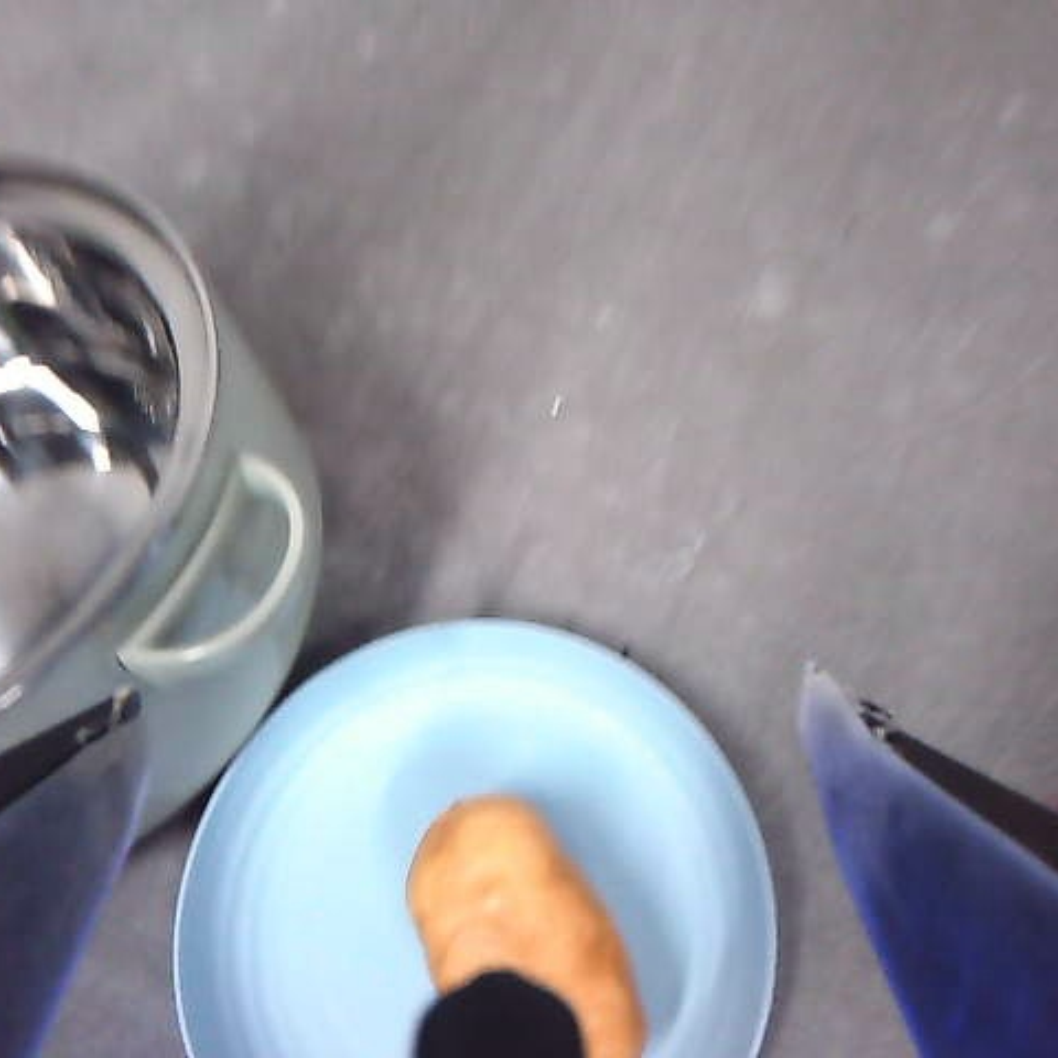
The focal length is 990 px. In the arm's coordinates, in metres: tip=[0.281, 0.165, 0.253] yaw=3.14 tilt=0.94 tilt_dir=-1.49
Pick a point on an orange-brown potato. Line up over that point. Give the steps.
Orange-brown potato: at (497, 893)
Going straight down, the gripper lands at: (552, 982)
Gap right in the image ≈ -0.014 m
Gap up in the image ≈ 0.016 m
Image right, in the arm's axes = (cos(yaw), sin(yaw)) = (cos(3.14), sin(3.14)) = (-1.000, 0.002)
Image up, in the arm's axes = (-sin(yaw), cos(yaw)) = (-0.002, -1.000)
Move = gap right × image right + gap up × image up = -0.014 × (-1.000, 0.002) + 0.016 × (-0.002, -1.000) = (0.014, -0.016) m
Target = tip + move = (0.281, 0.165) + (0.014, -0.016) = (0.295, 0.149) m
Distance to move = √(0.014² + (-0.016)²) = 0.021 m
Lined up to begin with (within 0.02 m)? 0.021 ≥ 0.02, so no
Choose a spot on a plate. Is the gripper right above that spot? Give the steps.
Plate: at (300, 959)
Going straight down, the gripper lands at: (552, 982)
Gap right in the image ≈ -0.004 m
Gap up in the image ≈ -0.040 m (as if seen from straight overhead; perspective puts the point's pixel above the landing spot)
Image right, in the arm's axes = (cos(yaw), sin(yaw)) = (cos(3.14), sin(3.14)) = (-1.000, 0.002)
Image up, in the arm's axes = (-sin(yaw), cos(yaw)) = (-0.002, -1.000)
Move = gap right × image right + gap up × image up = -0.004 × (-1.000, 0.002) + (-0.040) × (-0.002, -1.000) = (0.004, 0.040) m
Target = tip + move = (0.281, 0.165) + (0.004, 0.040) = (0.285, 0.205) m
Distance to move = √(0.004² + 0.040²) = 0.040 m
Lined up (within 0.02 m)? 0.040 ≥ 0.02, so no
